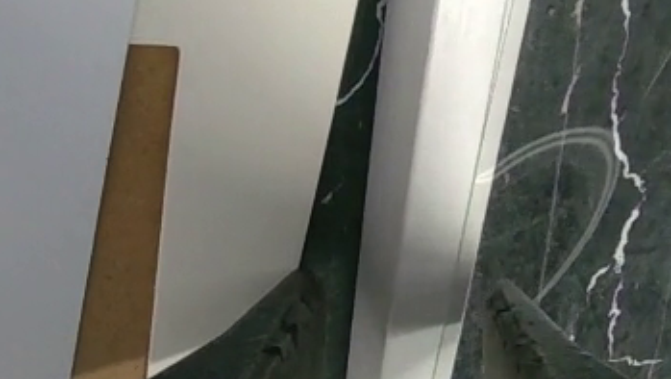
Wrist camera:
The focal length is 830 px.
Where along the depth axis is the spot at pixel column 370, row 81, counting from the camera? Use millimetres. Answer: 129 millimetres.
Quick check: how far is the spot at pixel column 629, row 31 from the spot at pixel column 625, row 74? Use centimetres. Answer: 0.9 centimetres.
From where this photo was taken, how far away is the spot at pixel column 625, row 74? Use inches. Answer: 6.0 inches.
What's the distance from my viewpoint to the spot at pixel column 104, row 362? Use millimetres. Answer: 140 millimetres.
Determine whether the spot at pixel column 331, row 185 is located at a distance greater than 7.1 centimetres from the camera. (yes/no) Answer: Yes.
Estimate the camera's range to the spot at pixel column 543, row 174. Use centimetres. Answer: 15.8 centimetres.
